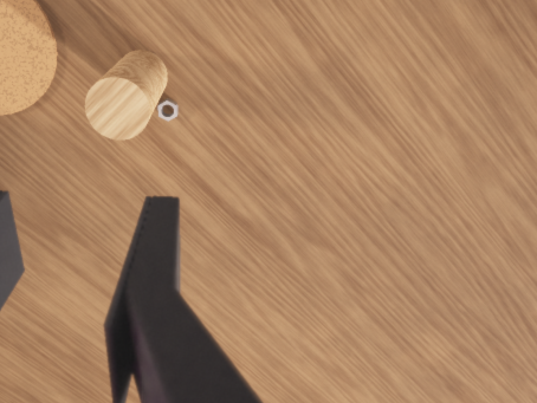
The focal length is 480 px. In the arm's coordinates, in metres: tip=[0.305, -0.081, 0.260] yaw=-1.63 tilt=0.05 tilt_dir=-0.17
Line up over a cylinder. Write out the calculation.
Cylinder: pixel (127, 96)
Spot straight below the gripper: (187, 37)
Gap right in the picture ≈ -0.025 m
Gap up in the picture ≈ -0.019 m
Picture right, in the arm's axes = (cos(yaw), sin(yaw)) = (cos(-1.63), sin(-1.63)) = (-0.059, -0.998)
Picture up, in the arm's axes = (-sin(yaw), cos(yaw)) = (0.998, -0.059)
Move = gap right × picture right + gap up × picture up = -0.025 × (-0.059, -0.998) + (-0.019) × (0.998, -0.059) = (-0.017, 0.026) m
Target = tip + move = (0.305, -0.081) + (-0.017, 0.026) = (0.288, -0.055) m
Distance to move = √((-0.017)² + 0.026²) = 0.031 m
Lined up to begin with (within 0.02 m)? 0.031 ≥ 0.02, so no
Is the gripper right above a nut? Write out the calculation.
Nut: pixel (165, 115)
Spot straight below the gripper: (187, 37)
Gap right in the picture ≈ -0.015 m
Gap up in the picture ≈ -0.052 m
Picture right, in the arm's axes = (cos(yaw), sin(yaw)) = (cos(-1.63), sin(-1.63)) = (-0.059, -0.998)
Picture up, in the arm's axes = (-sin(yaw), cos(yaw)) = (0.998, -0.059)
Move = gap right × picture right + gap up × picture up = -0.015 × (-0.059, -0.998) + (-0.052) × (0.998, -0.059) = (-0.051, 0.018) m
Target = tip + move = (0.305, -0.081) + (-0.051, 0.018) = (0.254, -0.063) m
Distance to move = √((-0.051)² + 0.018²) = 0.054 m
Lined up (within 0.02 m)? 0.054 ≥ 0.02, so no
